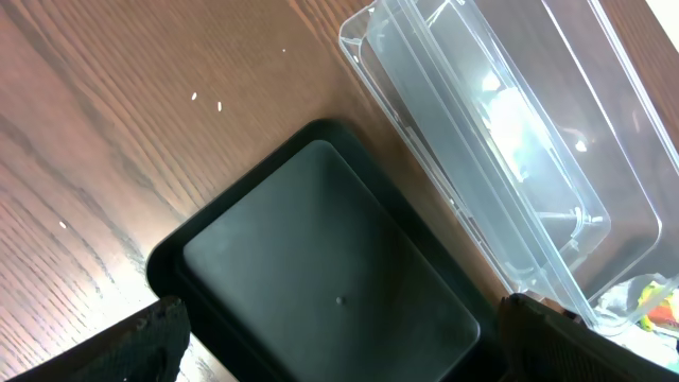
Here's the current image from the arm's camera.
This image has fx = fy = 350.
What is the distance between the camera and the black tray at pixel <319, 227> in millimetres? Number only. 304
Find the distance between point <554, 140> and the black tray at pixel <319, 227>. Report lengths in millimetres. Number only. 265
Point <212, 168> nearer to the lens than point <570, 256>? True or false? true
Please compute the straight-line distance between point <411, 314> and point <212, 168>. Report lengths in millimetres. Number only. 220
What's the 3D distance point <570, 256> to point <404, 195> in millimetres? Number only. 192
